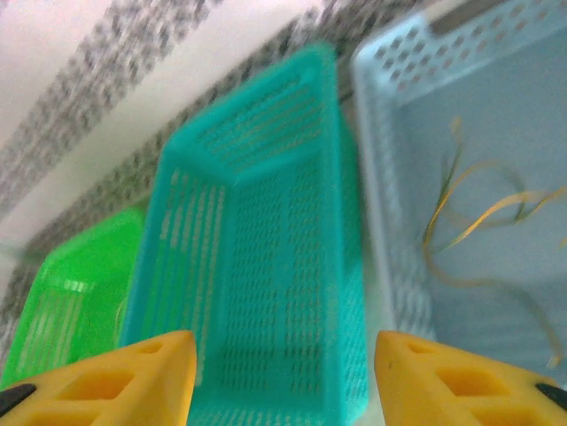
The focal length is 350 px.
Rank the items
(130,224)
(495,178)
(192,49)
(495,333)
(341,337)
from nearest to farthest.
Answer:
(341,337)
(495,333)
(495,178)
(192,49)
(130,224)

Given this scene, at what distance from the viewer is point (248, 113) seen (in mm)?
392

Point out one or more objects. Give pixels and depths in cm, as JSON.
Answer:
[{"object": "teal basket", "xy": [257, 266], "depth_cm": 41.4}, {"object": "light-blue basket", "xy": [523, 106], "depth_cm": 28.4}]

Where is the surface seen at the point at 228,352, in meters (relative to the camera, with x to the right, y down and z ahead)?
(-0.063, 0.154, 0.395)

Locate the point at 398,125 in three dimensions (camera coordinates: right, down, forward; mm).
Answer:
(114, -91, 347)

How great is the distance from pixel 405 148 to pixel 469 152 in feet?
0.19

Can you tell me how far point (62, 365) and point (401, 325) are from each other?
0.65 metres

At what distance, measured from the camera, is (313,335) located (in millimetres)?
335

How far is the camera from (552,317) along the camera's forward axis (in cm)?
22.5

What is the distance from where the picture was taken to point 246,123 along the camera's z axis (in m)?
0.41

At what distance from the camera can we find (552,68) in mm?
280

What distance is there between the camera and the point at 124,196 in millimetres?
627

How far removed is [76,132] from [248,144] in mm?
255

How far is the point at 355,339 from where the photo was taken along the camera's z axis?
10.35 inches

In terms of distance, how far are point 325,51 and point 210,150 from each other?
20.3 centimetres

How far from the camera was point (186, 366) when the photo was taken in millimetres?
86

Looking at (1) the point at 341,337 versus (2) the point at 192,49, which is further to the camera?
(2) the point at 192,49

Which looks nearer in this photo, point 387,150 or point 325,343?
point 325,343
